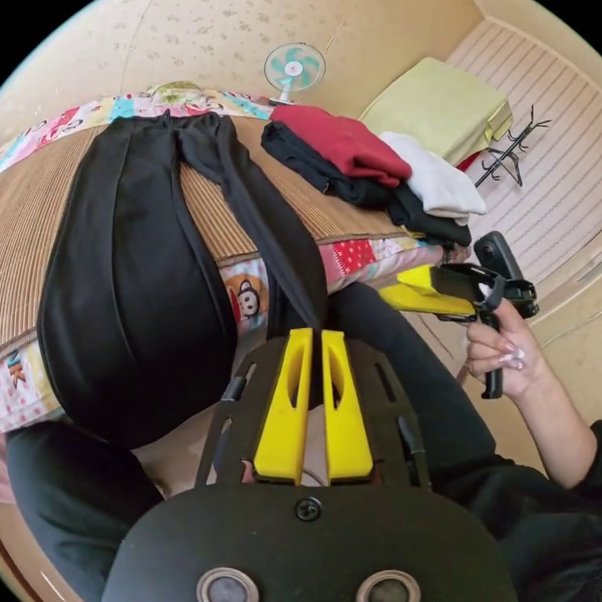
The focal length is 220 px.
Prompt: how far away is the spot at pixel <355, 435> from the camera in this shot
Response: The spot at pixel <355, 435> sits about 63 mm away.

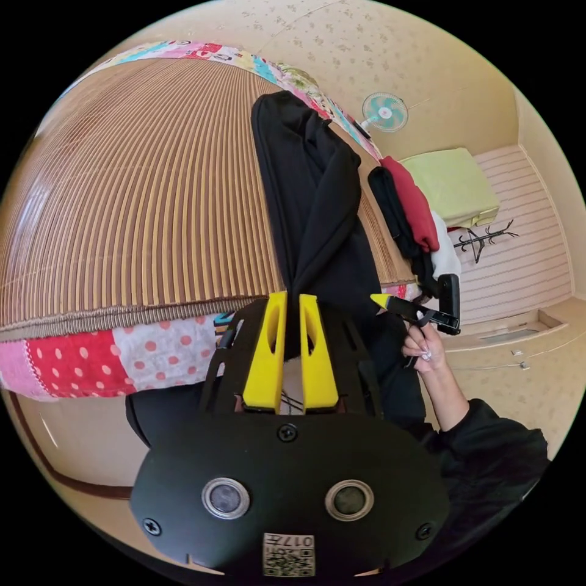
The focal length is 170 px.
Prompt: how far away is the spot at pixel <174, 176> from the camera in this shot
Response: The spot at pixel <174, 176> sits about 121 mm away.

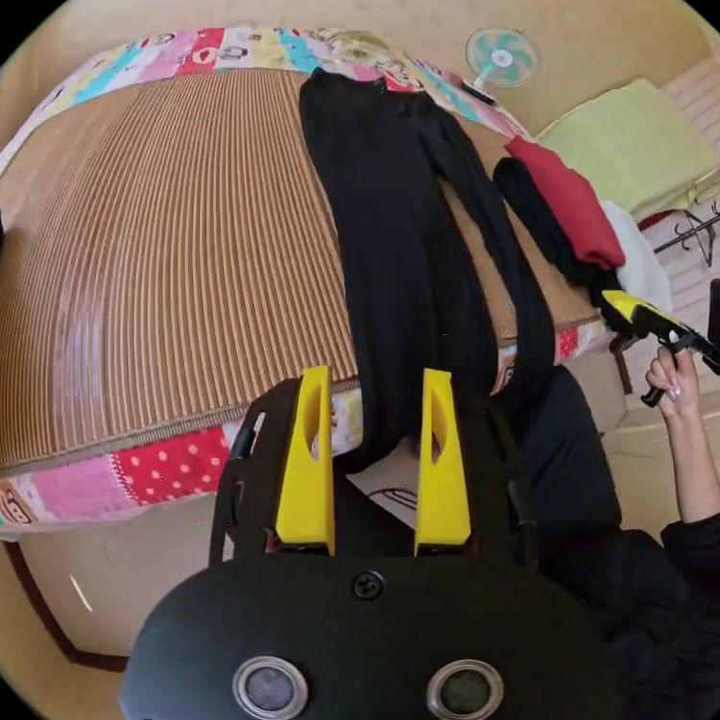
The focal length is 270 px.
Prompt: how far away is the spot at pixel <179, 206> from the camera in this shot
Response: The spot at pixel <179, 206> sits about 263 mm away.

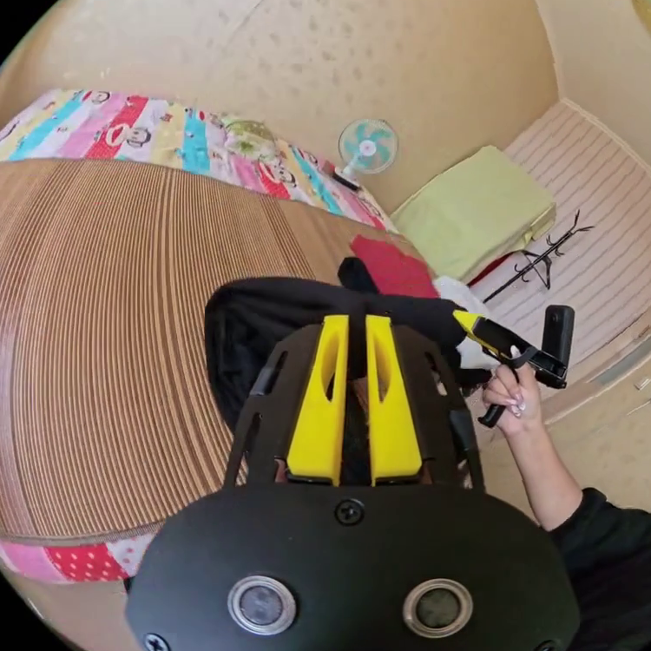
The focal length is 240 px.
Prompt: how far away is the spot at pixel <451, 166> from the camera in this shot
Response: The spot at pixel <451, 166> sits about 1680 mm away.

